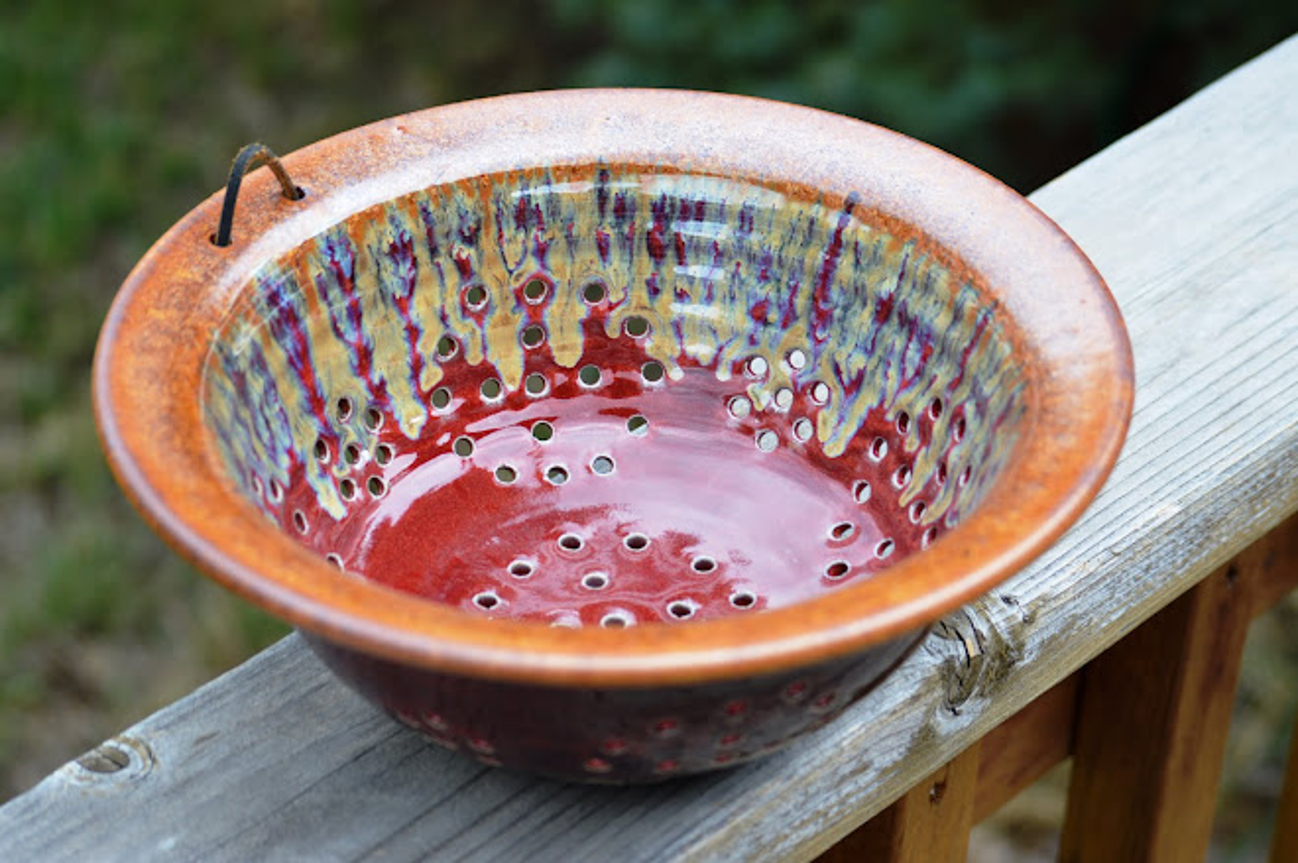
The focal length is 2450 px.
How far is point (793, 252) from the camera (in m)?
0.651
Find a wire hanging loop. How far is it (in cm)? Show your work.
Position in the image: (236, 179)
Edge pixels: (213, 240), (274, 154)
Apparent span = √((274 - 213)² + (240 - 154)²) = 105 px
Physical span ≈ 2.5 cm
Distance = focal length × physical span / apparent span = 2450 × 2.5 / 105 = 58.3 cm
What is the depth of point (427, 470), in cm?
66.2
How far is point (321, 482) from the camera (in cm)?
62.3
